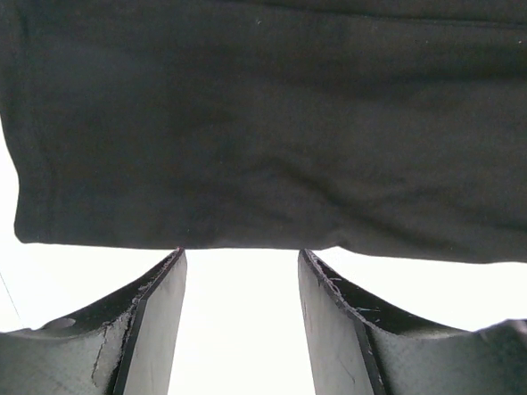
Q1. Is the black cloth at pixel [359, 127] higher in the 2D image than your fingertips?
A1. yes

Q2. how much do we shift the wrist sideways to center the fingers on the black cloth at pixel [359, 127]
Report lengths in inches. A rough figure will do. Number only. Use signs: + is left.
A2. -3

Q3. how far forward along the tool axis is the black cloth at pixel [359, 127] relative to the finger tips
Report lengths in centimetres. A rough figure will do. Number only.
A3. 9

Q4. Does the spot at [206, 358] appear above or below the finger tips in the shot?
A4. below

